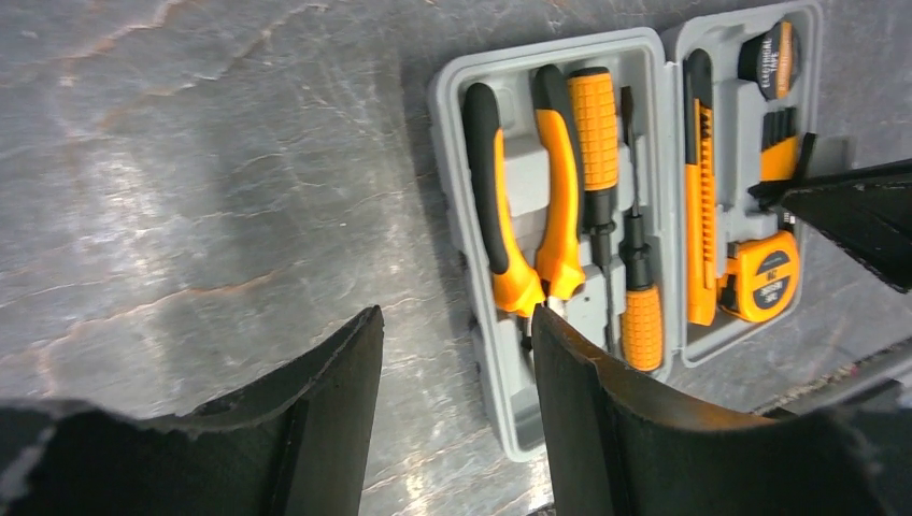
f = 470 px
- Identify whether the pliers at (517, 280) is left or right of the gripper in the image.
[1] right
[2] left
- [1] right
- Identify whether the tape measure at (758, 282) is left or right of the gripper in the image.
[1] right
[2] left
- [1] right
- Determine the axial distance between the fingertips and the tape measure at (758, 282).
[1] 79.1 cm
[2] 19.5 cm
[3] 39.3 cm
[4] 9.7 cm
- [4] 9.7 cm
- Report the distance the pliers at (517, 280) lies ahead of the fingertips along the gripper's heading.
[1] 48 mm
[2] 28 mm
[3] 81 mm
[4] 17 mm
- [1] 48 mm
